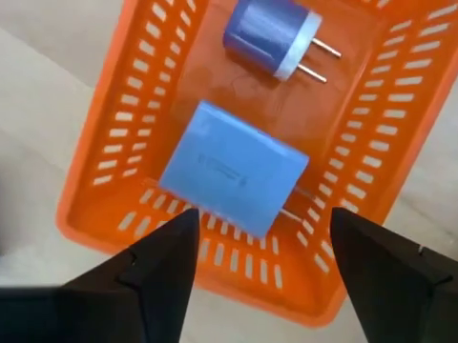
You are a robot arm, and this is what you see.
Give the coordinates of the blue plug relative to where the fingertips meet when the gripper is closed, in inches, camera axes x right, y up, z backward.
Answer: (0.1, 2.8, -0.5)
